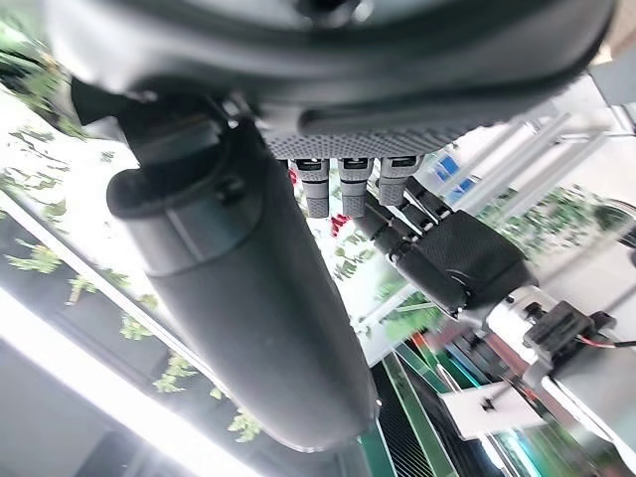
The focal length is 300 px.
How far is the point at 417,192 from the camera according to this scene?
0.311m

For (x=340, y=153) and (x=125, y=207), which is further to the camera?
(x=340, y=153)

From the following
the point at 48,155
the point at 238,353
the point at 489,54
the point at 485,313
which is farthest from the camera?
the point at 48,155

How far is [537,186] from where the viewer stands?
1046mm

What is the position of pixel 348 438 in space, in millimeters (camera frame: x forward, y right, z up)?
(100, 12, -64)

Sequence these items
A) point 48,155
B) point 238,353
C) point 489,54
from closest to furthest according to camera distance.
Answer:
point 489,54 → point 238,353 → point 48,155

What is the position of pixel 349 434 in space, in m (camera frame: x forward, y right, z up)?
(0.099, 0.012, -0.062)

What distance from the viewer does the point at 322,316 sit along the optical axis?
80 millimetres

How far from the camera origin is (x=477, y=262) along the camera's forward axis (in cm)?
27.4

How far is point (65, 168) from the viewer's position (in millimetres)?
771

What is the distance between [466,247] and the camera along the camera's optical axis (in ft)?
0.926

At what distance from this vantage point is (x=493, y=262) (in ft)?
0.891

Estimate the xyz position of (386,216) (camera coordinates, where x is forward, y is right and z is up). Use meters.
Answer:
(0.311, 0.076, 0.033)

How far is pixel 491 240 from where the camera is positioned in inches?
11.01

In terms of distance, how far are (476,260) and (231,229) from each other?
0.896ft

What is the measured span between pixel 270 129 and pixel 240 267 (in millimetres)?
32

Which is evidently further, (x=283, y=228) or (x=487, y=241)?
(x=487, y=241)

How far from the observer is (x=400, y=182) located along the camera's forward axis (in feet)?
0.491

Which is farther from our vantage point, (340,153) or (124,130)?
(340,153)

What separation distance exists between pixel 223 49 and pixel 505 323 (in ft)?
0.905

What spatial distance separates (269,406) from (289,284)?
0.129 ft

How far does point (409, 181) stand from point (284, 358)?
27.6 cm

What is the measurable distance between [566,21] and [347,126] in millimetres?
41
